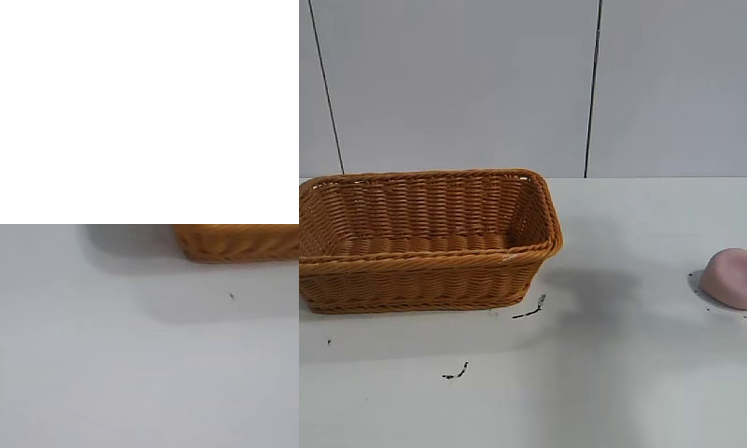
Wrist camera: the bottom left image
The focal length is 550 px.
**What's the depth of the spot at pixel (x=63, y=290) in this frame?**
41 centimeters

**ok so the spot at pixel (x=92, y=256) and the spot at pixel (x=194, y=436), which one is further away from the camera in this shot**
the spot at pixel (x=92, y=256)

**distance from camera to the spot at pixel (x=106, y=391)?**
37 centimeters

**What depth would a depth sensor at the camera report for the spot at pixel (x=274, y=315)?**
42 centimeters

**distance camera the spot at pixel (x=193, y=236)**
39 centimeters

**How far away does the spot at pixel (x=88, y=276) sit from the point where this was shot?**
42 centimeters

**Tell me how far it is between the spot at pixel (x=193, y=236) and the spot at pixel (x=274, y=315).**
9 centimeters

